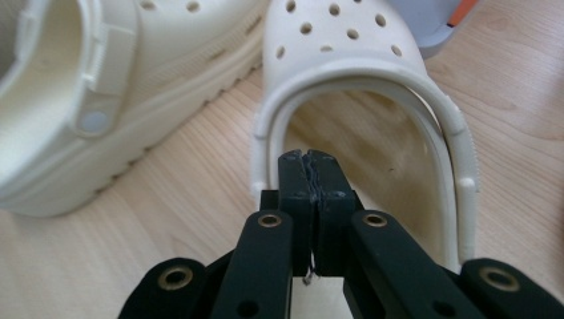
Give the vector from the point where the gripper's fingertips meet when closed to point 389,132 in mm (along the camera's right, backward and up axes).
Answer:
(65, -86, 25)

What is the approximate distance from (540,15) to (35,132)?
1.268ft

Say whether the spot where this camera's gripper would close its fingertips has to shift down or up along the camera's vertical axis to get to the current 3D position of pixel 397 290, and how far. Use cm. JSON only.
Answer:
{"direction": "down", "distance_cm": 1.7}

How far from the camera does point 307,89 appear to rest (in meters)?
0.101

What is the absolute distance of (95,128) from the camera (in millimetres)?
177

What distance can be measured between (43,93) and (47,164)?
0.072m

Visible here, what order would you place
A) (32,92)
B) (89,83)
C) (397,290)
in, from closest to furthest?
(397,290)
(89,83)
(32,92)

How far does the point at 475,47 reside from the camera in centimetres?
21.6

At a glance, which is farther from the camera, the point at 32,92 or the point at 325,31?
the point at 32,92

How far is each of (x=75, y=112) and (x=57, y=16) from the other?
0.075m

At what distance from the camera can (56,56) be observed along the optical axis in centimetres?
20.7

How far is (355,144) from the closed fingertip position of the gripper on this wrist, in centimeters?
10.0

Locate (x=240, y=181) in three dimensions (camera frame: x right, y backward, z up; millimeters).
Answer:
(-29, -204, -16)

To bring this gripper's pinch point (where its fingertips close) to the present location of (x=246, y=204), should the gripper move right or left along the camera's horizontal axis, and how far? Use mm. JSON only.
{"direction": "left", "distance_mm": 32}

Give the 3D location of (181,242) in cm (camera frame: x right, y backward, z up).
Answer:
(-6.7, -19.4, -5.6)

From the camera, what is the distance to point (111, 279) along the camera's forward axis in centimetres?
19.2

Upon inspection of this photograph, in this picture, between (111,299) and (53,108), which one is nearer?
(111,299)

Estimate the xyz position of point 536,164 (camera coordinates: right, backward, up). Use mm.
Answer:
(160, -179, -3)

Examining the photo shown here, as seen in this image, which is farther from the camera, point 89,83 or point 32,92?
point 32,92

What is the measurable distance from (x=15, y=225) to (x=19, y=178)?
0.244ft

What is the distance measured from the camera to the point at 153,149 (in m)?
0.225

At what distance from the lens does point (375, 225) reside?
72 millimetres

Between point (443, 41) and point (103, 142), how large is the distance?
249 mm

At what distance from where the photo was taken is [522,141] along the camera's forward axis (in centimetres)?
18.6

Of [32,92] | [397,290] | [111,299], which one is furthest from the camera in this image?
[32,92]

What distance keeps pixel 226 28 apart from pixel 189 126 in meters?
0.079

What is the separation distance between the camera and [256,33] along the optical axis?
0.219 m
